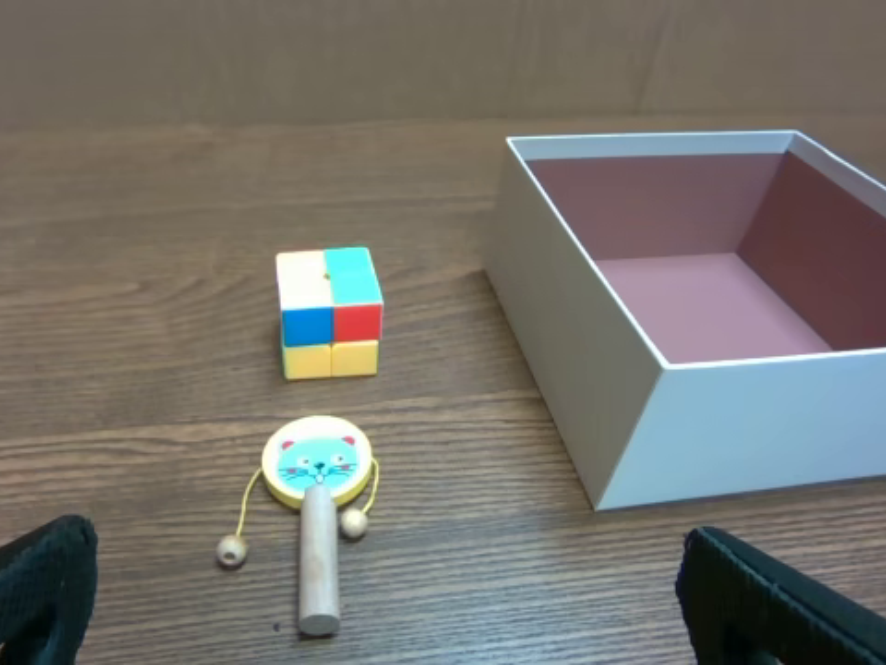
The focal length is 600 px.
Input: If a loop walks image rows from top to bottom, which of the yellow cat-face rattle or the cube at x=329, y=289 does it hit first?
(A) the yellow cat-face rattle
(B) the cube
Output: (B)
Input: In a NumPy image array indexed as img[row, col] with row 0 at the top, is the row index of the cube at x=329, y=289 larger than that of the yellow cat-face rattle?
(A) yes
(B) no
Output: (B)
